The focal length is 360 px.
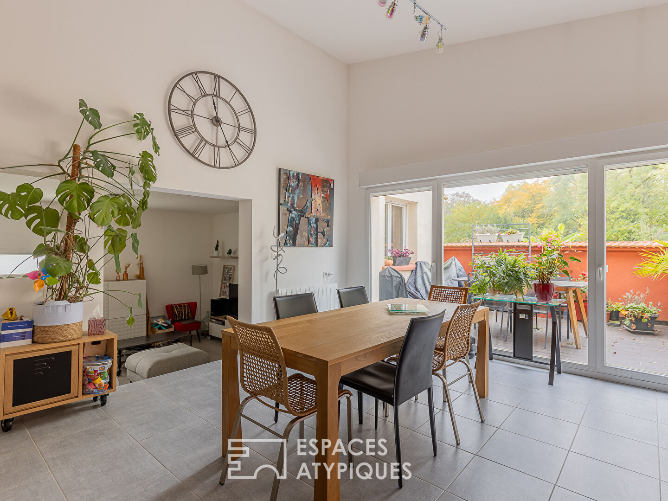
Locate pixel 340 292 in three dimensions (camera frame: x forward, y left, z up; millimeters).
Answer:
(3507, -62, -411)

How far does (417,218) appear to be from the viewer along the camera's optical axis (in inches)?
188

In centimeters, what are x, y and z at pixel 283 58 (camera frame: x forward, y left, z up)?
(427, 61, 231)

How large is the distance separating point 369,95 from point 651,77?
298 cm

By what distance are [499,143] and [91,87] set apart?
12.9ft

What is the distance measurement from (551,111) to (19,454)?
203 inches

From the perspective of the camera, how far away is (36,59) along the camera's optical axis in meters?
2.48

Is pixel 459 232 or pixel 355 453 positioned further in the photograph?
pixel 459 232

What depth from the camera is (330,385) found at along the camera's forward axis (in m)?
1.64

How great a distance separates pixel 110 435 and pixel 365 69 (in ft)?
16.7

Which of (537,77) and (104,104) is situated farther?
(537,77)

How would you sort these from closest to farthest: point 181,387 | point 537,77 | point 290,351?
point 290,351 → point 181,387 → point 537,77

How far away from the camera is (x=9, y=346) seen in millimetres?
2323

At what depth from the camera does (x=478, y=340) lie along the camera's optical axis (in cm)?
311

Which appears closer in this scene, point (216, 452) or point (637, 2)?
point (216, 452)

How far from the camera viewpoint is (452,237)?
449 centimetres

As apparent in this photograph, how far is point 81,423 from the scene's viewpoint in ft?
8.04

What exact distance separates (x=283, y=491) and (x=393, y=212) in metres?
3.78

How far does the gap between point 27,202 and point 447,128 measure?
4.13m

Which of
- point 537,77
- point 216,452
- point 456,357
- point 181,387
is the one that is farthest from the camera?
point 537,77

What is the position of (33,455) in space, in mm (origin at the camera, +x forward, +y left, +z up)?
(2063, 1795, -1224)

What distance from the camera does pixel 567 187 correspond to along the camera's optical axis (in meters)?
3.77

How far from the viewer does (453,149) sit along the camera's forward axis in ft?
14.2
